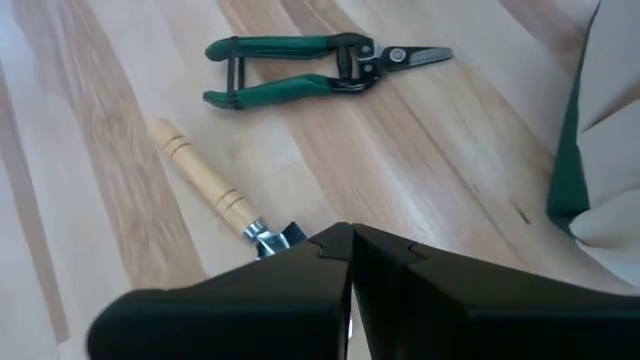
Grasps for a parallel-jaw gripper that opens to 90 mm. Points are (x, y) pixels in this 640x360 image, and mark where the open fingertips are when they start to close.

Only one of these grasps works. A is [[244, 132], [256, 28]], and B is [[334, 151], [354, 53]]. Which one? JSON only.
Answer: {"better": "A", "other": "finger_hits_object"}

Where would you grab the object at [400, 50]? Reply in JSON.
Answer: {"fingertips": [[324, 29], [326, 111]]}

